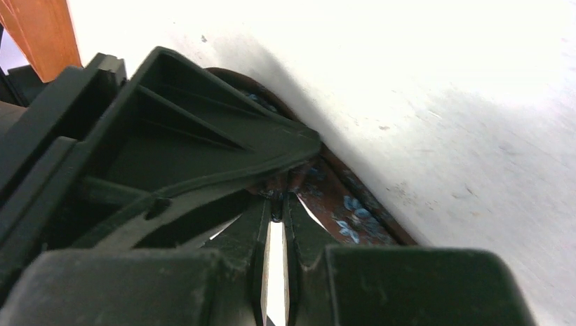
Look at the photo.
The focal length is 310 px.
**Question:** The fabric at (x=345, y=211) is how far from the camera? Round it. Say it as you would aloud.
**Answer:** Fifteen centimetres.

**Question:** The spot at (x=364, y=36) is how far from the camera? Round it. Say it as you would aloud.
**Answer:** Eleven centimetres.

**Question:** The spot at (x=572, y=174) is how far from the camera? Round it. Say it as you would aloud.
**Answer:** Nine centimetres.

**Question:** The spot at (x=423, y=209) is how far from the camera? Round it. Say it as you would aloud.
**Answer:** Thirteen centimetres.

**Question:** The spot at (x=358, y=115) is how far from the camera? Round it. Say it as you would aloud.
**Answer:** Thirteen centimetres.

